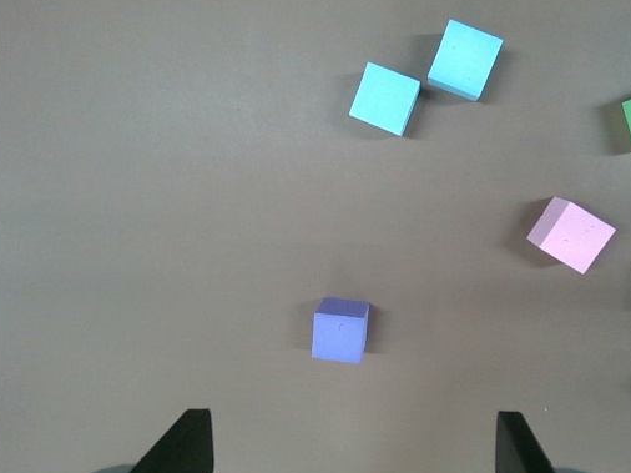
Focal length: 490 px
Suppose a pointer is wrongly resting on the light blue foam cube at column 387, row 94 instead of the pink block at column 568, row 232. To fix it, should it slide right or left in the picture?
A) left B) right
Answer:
B
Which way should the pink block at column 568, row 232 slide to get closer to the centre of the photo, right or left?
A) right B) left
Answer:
B
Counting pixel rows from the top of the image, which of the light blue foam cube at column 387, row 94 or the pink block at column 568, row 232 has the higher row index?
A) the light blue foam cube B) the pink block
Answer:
B
